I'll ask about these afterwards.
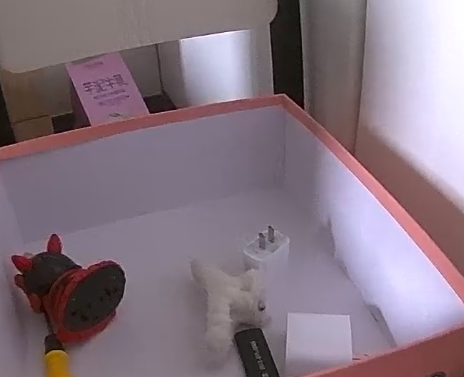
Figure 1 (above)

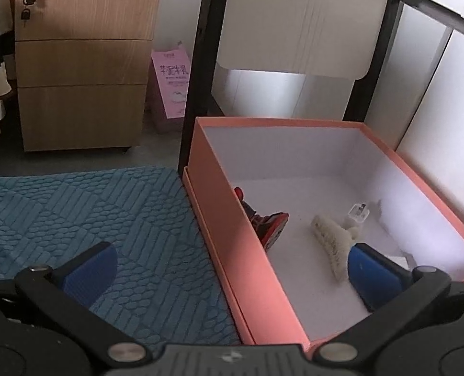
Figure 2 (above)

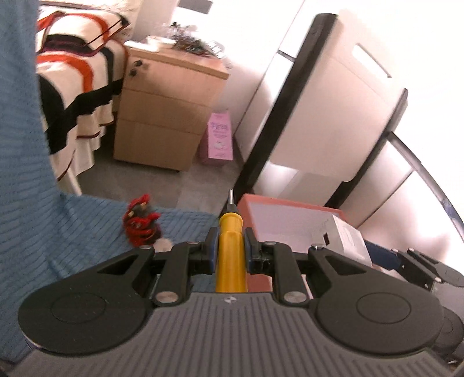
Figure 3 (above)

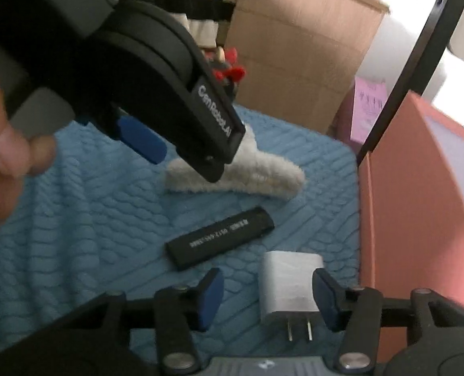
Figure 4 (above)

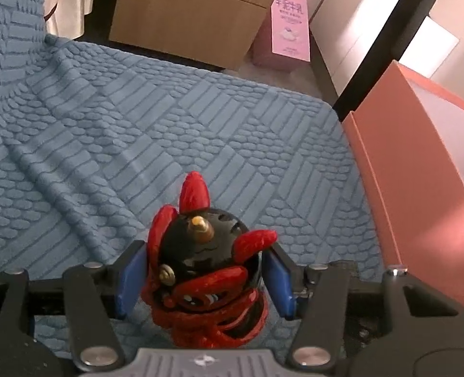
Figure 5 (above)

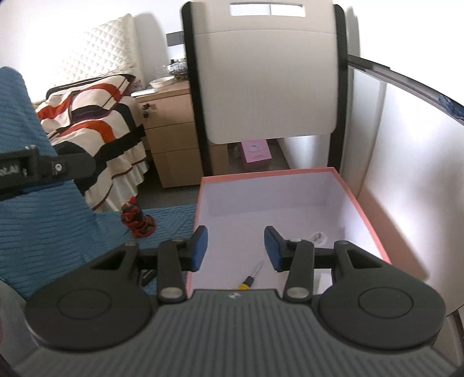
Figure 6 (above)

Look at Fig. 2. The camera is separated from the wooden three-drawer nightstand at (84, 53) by 89.9 cm.
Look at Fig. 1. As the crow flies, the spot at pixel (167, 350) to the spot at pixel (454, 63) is 32.9 cm.
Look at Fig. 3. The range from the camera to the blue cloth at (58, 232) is 30.5 cm.
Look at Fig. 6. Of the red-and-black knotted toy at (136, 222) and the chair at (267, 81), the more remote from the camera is the red-and-black knotted toy.
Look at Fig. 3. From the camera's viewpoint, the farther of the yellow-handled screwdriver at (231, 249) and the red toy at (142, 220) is the red toy.
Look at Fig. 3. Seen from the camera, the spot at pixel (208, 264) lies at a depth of 9.3 cm.
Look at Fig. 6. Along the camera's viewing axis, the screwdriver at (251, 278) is 37.1 cm out.
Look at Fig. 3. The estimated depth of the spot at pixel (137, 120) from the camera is 86.3 cm.
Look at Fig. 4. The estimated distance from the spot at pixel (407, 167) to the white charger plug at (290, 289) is 13.5 cm.
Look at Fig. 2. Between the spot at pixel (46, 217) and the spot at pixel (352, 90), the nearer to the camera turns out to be the spot at pixel (46, 217).
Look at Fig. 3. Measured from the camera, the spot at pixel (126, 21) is 73.1 cm away.
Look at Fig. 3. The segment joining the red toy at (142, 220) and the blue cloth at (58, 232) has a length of 18.9 cm.
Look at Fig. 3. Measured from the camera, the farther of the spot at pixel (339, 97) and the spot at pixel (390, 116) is the spot at pixel (390, 116).
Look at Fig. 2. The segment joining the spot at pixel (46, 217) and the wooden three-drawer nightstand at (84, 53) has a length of 64.9 cm.
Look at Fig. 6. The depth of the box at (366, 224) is 32.7 cm.
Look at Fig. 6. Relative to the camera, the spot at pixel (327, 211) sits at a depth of 50.5 cm.
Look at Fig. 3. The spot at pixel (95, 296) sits 5.1 cm from the camera.
